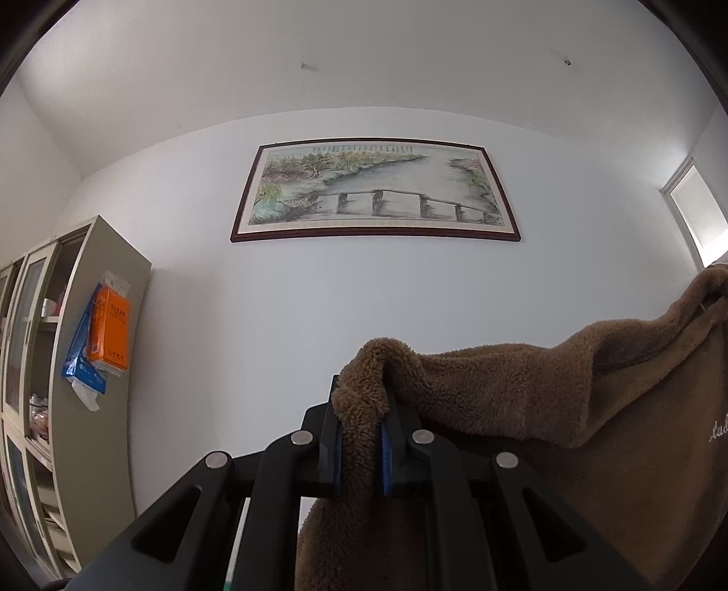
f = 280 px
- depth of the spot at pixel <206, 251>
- 105.9 cm.
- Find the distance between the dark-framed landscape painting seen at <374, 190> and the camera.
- It's about 115.5 cm away.
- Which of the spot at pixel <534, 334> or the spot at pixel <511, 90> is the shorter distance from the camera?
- The closer one is the spot at pixel <534, 334>.
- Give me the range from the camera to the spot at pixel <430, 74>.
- The camera is 121.6 cm from the spot at pixel <430, 74>.
